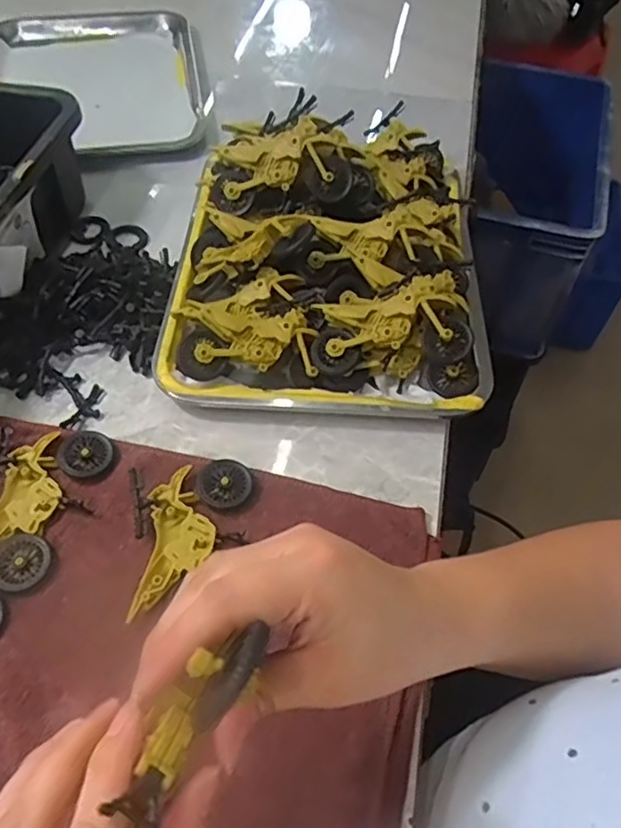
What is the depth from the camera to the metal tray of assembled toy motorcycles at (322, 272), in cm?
54.0
